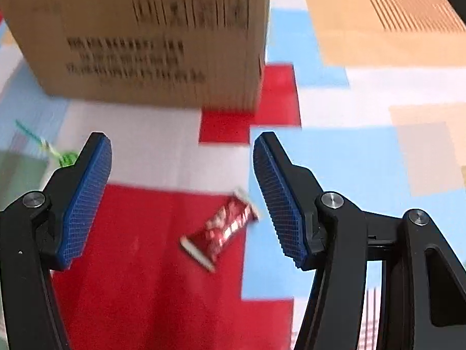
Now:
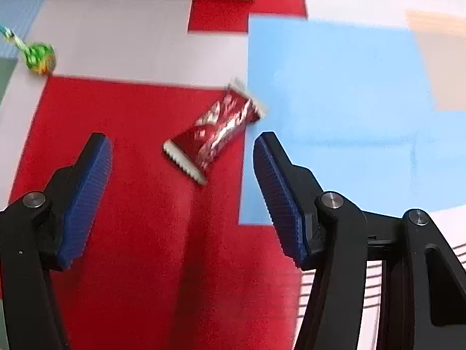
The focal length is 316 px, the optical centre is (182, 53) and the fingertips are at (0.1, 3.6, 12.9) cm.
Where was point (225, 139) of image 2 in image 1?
[230, 238]
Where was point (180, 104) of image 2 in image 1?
[193, 208]
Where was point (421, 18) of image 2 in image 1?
[404, 111]
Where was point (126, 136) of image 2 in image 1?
[148, 232]
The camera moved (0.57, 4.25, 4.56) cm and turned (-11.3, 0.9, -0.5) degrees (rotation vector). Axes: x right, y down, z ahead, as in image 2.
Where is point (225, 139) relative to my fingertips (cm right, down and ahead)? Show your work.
Match in image 1: (230, 238)
Lens distortion: too large to triangulate
Depth ≈ 17.5 cm
Right of the camera ≈ 2.5 cm
Down from the camera ≈ 5.0 cm
Offset = (right, down, depth) − fingertips = (2.5, 5.0, 17.5) − (0.1, 3.6, 12.9) = (2.4, 1.4, 4.6) cm
Would closing now pinch that exact spot? no
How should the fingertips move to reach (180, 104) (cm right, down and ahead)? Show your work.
Match in image 1: (193, 208)
Lens distortion: too large to triangulate
Depth ≈ 20.7 cm
Right of the camera = (x − centre x) × depth / focal length = (180 − 182) × 20.7 / 316 = -0.1 cm
Down from the camera = (y − centre y) × depth / focal length = (104 − 53) × 20.7 / 316 = 3.3 cm
Offset = (right, down, depth) − fingertips = (-0.1, 3.3, 20.7) − (0.1, 3.6, 12.9) = (-0.2, -0.3, 7.8) cm
Would closing now pinch that exact spot? no
